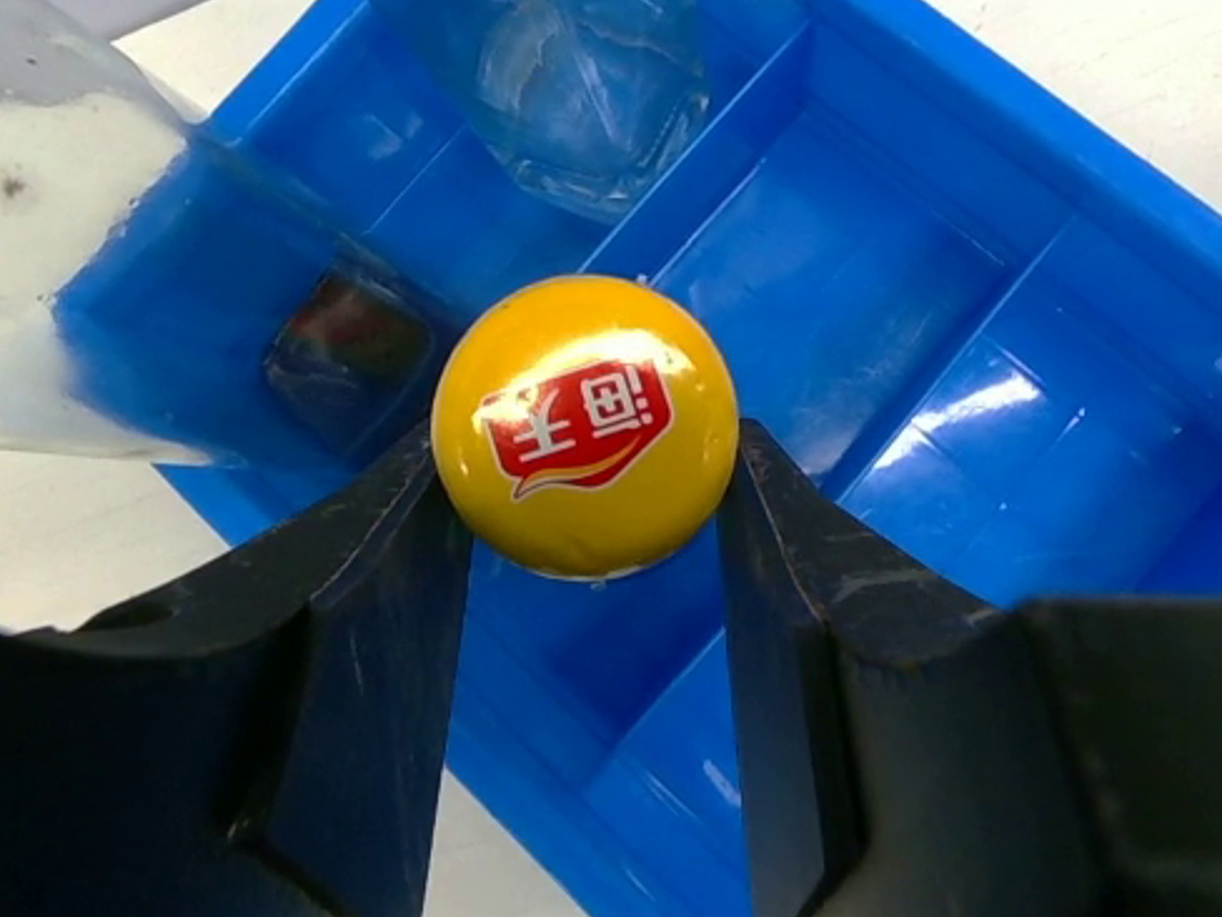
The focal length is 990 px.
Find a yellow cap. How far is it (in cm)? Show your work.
Pixel: (587, 419)
Edge pixels: (479, 534), (692, 322)
Span in the image = √((692 - 479)² + (534 - 322)²) = 301 px
True span ≈ 3.7 cm
Depth = focal length × true span / span in the image = 990 × 3.7 / 301 = 12.2 cm
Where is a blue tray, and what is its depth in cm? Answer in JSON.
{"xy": [1015, 349], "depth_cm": 28.6}
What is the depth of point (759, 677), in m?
0.09
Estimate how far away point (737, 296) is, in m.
0.30
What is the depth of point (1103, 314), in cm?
26.7
